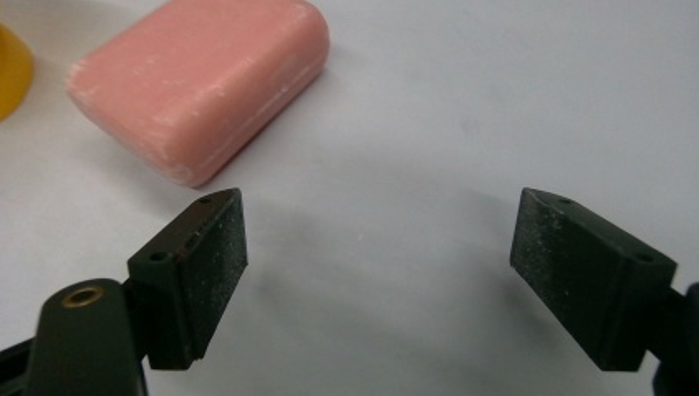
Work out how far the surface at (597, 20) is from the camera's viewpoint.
0.157 m.

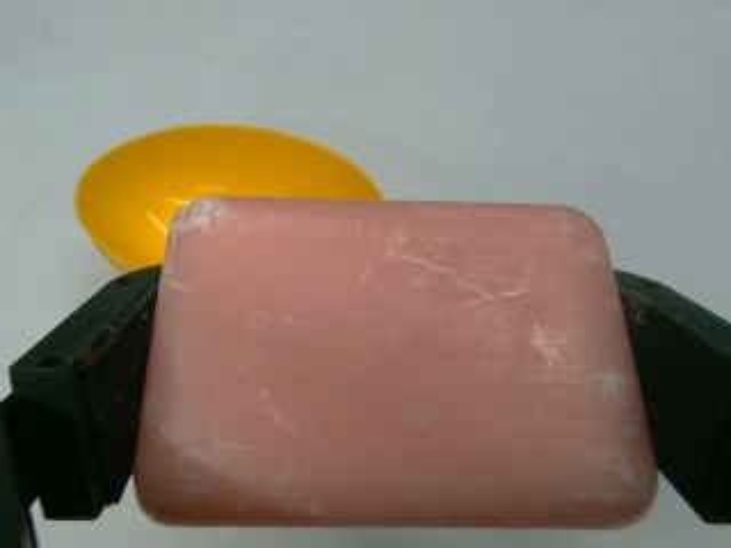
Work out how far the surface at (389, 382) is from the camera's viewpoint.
0.073 m.

